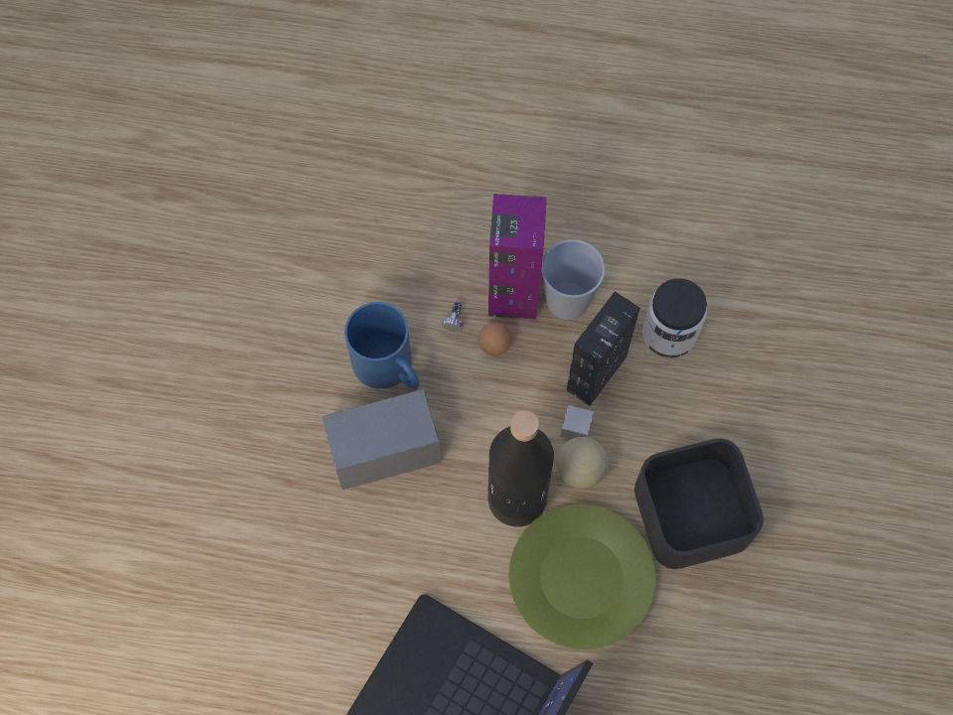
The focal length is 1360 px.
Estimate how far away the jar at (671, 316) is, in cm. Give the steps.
True size ≈ 7.1 cm
Endpoints: (648, 309), (701, 326)
Apparent size = √((701 - 648)² + (326 - 309)²) = 56 px
Depth = focal length × true size / apparent size = 1360 × 7.1 / 56 = 172.4 cm
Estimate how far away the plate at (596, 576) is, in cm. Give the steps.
True size ≈ 18.3 cm
Endpoints: (509, 576), (655, 576)
Apparent size = 655 - 509 = 146 px
Depth = focal length × true size / apparent size = 1360 × 18.3 / 146 = 170.5 cm
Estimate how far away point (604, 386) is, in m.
1.815
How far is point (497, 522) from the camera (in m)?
1.751
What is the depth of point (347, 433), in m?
1.700
